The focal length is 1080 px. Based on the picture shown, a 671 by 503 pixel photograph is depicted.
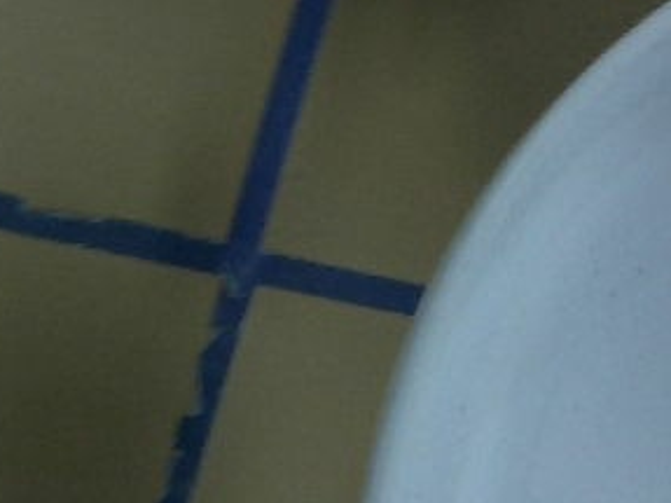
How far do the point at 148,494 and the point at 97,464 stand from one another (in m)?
0.016

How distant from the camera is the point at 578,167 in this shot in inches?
7.35

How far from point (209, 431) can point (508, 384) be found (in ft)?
0.357

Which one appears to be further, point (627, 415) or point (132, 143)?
point (132, 143)

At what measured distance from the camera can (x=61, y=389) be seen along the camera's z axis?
268mm

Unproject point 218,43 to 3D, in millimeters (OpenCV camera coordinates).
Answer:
(-29, -51, 264)

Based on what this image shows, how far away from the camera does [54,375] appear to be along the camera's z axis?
0.267 meters

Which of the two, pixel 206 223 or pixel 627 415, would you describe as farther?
pixel 206 223

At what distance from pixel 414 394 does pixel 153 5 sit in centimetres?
12.8

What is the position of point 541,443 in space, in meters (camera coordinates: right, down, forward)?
(0.037, 0.034, 0.198)

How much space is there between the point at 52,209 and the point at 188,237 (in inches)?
1.35

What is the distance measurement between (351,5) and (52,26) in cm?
7.4

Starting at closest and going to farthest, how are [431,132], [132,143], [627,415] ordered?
[627,415], [132,143], [431,132]

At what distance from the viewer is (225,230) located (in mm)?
273

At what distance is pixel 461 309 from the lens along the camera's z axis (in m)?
0.183

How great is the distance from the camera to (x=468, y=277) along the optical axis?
0.182m

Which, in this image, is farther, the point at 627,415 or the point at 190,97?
the point at 190,97

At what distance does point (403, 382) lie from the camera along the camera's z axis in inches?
7.02

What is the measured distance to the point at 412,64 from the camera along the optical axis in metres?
0.278

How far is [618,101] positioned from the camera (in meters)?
0.183

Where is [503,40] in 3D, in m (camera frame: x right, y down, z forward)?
(0.044, -0.055, 0.284)

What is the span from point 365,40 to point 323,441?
0.345 ft

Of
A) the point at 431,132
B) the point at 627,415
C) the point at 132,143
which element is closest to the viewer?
the point at 627,415
